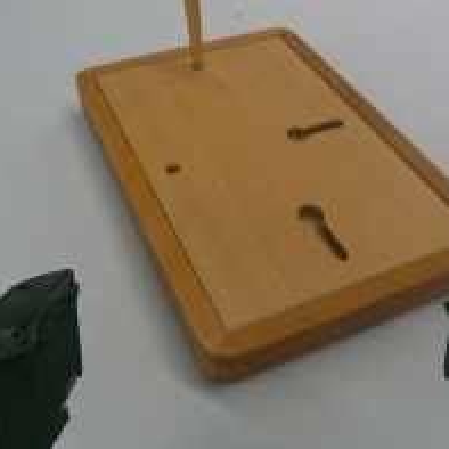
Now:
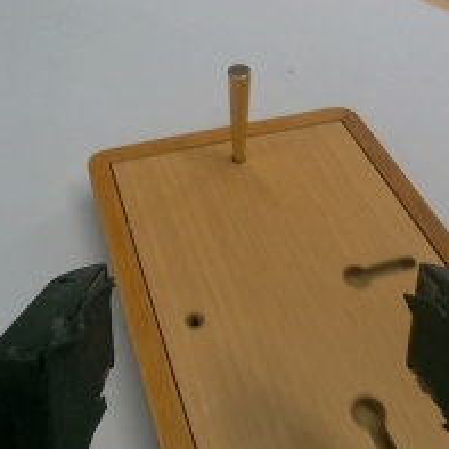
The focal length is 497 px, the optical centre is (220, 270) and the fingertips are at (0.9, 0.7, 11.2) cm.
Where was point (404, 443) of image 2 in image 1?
[339, 230]
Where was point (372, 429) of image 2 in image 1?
[315, 224]
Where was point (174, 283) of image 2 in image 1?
[154, 148]
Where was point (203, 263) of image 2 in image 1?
[176, 133]
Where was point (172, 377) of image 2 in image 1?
[157, 204]
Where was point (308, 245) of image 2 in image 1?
[258, 117]
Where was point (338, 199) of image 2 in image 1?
[280, 87]
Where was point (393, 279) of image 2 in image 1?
[326, 135]
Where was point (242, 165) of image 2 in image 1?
[201, 70]
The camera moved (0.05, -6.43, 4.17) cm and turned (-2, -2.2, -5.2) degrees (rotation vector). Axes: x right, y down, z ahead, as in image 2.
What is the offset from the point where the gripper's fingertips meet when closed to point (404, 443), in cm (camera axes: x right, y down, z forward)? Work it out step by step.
Same point in image 1: (339, 230)
Lens distortion: small
Corrected for the turn = (339, 230) rotated by (2, 2.2, 5.2) degrees = (364, 224)
Shift in y = 224 - 443 = -219 px
Pixels from centre = 224 - 270 = -46 px
Depth = (focal length * move down - pixels from centre * move ahead) / shift = (497 * (-6.43) - (-46) * 4.17) / (-219) = (-3195.71 - (-191.82)) / (-219) = -3003.89 / (-219) = 13.7 cm
Right of the camera = (x - centre x) * depth / focal length = (404 - 220) * 13.7 / 497 = 5.1 cm
Down from the camera = (y - centre y) * depth / focal length = (443 - 270) * 13.7 / 497 = 4.8 cm
Offset = (right, down, depth) - fingertips = (5.1, 4.8, 13.7) - (0.9, 0.7, 11.2) = (4.2, 4.1, 2.5) cm
If I closed now, would that point be between the fingertips? no
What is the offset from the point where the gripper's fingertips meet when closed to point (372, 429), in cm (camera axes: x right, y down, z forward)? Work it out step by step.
Same point in image 1: (315, 224)
Lens distortion: small
Corrected for the turn = (315, 224) rotated by (2, 2.2, 5.2) degrees = (340, 216)
Shift in y = 216 - 429 = -213 px
Pixels from centre = 216 - 270 = -54 px
Depth = (focal length * move down - pixels from centre * move ahead) / shift = (497 * (-6.43) - (-54) * 4.17) / (-213) = (-3195.71 - (-225.18)) / (-213) = -2970.53 / (-213) = 13.9 cm
Right of the camera = (x - centre x) * depth / focal length = (372 - 220) * 13.9 / 497 = 4.3 cm
Down from the camera = (y - centre y) * depth / focal length = (429 - 270) * 13.9 / 497 = 4.4 cm
Offset = (right, down, depth) - fingertips = (4.3, 4.4, 13.9) - (0.9, 0.7, 11.2) = (3.4, 3.7, 2.7) cm
If I closed now, would that point be between the fingertips? no
